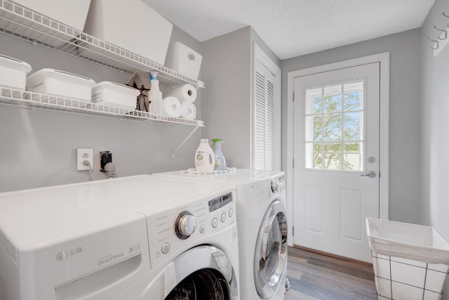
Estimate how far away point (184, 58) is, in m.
1.57
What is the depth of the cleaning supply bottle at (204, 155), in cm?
151.6
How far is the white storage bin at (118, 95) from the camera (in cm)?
111.5
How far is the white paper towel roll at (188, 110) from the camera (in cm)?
156.9
